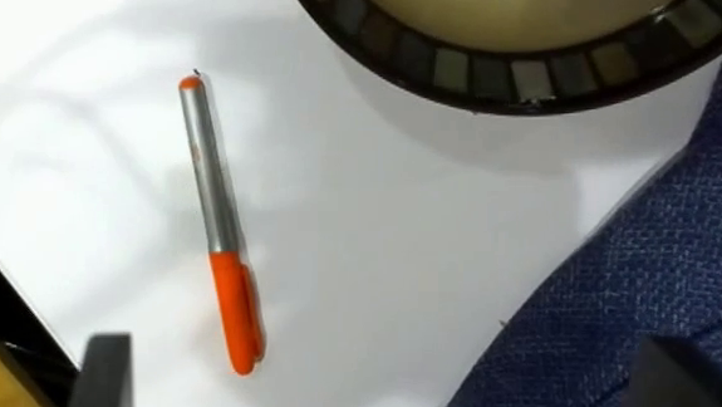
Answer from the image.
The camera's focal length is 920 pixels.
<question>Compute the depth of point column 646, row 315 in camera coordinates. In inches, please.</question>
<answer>Approximately 16.3in</answer>
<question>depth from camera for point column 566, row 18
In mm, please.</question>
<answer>Approximately 369mm</answer>
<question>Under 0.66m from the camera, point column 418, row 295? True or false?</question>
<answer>True</answer>
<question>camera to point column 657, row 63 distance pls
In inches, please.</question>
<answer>Approximately 14.0in</answer>
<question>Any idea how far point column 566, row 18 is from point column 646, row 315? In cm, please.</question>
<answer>Approximately 13.3cm</answer>
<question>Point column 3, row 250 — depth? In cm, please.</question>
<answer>Approximately 39.4cm</answer>
